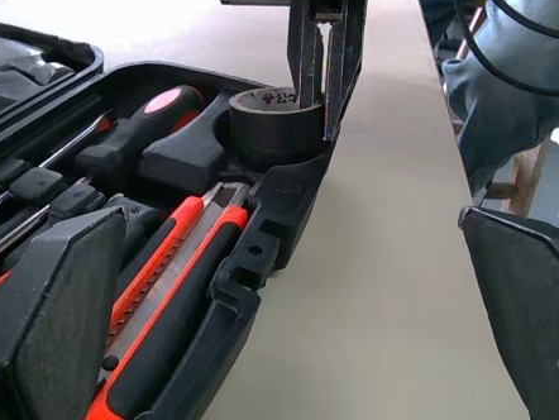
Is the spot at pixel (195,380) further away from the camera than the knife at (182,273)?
no
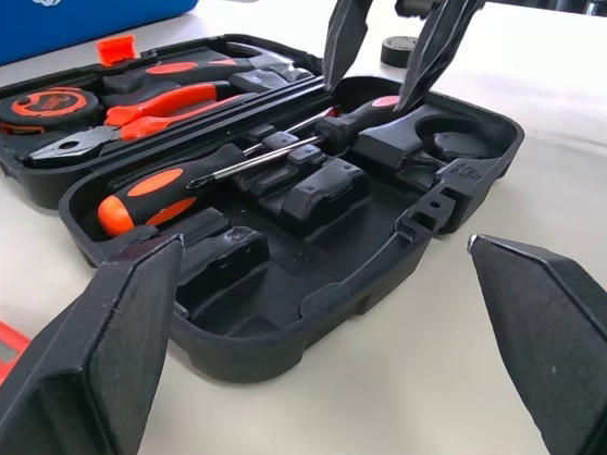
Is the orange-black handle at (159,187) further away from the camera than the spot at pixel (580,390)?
yes
